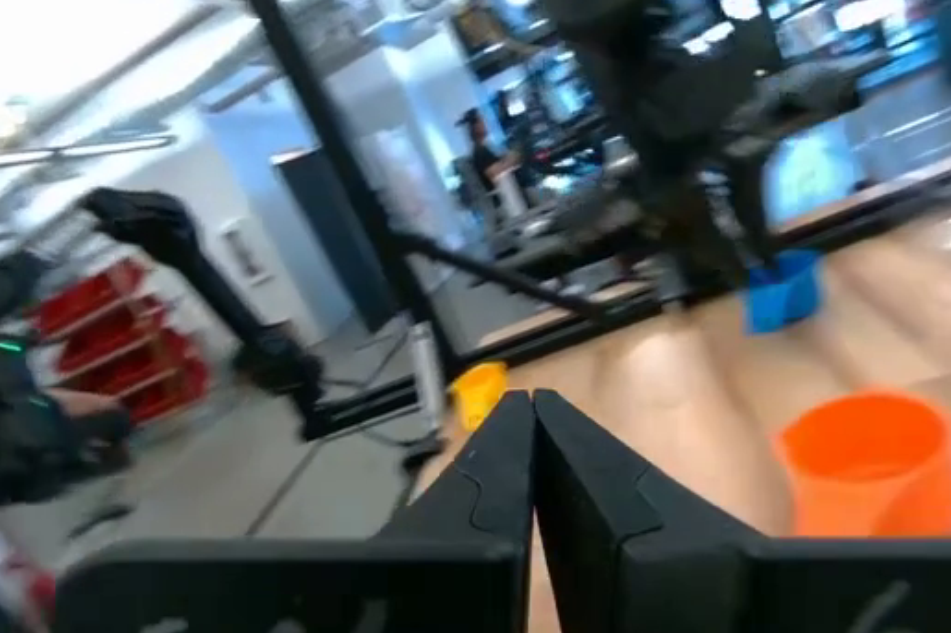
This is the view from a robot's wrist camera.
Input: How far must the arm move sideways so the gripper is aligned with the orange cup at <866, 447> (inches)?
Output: 8.9 in right or so.
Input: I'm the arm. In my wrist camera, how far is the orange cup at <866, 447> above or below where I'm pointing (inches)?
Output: The orange cup at <866, 447> is 6.0 in down.
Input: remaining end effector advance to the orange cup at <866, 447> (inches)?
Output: The orange cup at <866, 447>: 8.6 in.
